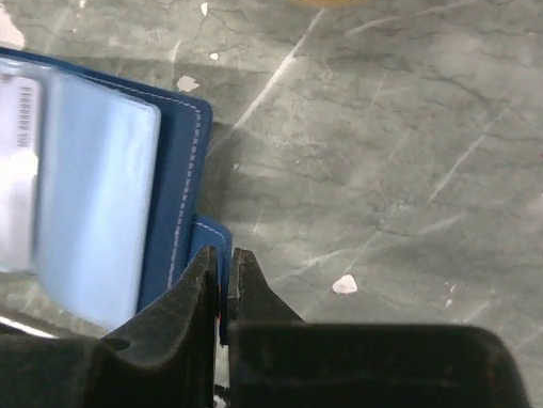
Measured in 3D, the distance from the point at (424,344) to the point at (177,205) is 5.5 inches.
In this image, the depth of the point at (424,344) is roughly 1.3 inches.
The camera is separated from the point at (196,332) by 3.3 inches.
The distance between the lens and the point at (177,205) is 6.5 inches.
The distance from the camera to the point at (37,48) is 7.3 inches.
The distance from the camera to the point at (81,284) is 7.3 inches.
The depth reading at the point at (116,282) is 7.0 inches.
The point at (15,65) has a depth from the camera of 6.8 inches.
